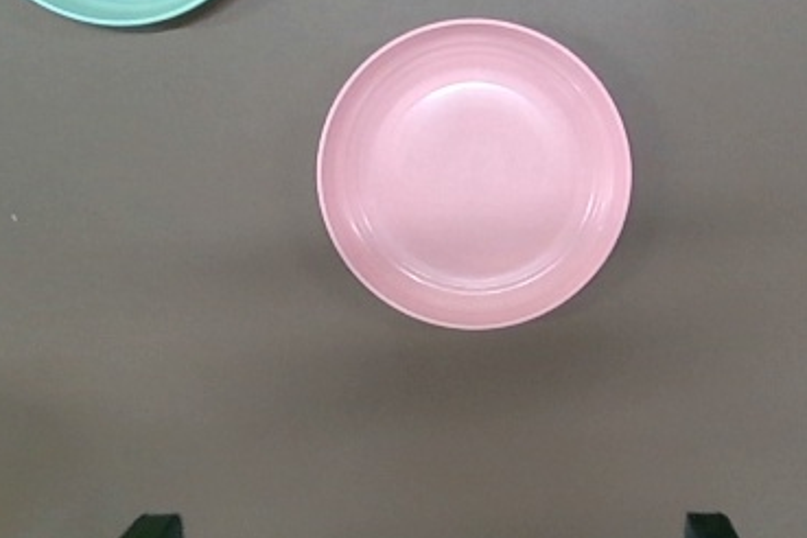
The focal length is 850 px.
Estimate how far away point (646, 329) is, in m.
0.578
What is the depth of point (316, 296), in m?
0.574
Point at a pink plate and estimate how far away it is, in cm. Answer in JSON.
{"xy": [475, 147], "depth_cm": 55.5}
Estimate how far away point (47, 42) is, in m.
0.544
